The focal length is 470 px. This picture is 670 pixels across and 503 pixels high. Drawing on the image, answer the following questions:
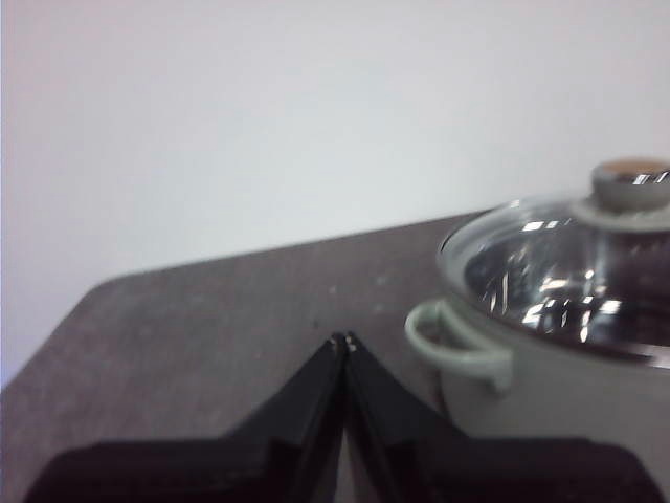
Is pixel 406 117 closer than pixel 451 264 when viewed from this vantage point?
No

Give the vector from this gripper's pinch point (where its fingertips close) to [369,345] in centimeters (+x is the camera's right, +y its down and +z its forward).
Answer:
(2.8, 7.1, 36.7)

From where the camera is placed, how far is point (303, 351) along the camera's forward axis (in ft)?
1.67

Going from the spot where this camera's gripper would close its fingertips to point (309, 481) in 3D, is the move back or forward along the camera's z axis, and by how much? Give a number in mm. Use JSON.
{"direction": "back", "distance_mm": 52}

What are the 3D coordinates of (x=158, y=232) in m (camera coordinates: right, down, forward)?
(-0.304, -0.033, 0.785)

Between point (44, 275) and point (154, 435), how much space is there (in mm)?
496

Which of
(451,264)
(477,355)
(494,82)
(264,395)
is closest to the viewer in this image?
(477,355)

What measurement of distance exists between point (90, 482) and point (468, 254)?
328mm

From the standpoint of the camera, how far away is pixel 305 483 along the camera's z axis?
78 millimetres

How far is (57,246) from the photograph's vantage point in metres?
0.77

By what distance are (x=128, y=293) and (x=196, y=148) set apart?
0.810ft

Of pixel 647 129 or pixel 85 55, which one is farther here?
pixel 647 129

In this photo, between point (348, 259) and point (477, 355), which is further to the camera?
point (348, 259)

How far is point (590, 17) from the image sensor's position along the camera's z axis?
2.458 ft

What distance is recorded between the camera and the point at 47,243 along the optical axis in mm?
764

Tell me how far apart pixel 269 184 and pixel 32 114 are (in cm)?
35.5

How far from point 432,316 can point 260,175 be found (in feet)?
1.75

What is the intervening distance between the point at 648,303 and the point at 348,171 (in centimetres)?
50.8

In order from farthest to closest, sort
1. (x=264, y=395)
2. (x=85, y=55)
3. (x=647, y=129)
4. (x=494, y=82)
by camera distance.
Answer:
(x=647, y=129) > (x=494, y=82) > (x=85, y=55) > (x=264, y=395)

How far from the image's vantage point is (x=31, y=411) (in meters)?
0.48

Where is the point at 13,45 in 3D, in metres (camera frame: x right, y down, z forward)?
(-0.461, -0.289, 0.663)

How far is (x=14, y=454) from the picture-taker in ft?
1.38

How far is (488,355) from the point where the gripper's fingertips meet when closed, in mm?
151

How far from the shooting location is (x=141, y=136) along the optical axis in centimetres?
73.1

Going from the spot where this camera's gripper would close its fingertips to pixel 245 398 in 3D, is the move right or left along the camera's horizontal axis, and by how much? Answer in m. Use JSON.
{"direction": "left", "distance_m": 0.091}

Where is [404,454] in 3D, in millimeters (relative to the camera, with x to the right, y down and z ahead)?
(8, 26, 61)

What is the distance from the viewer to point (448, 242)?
1.152 feet
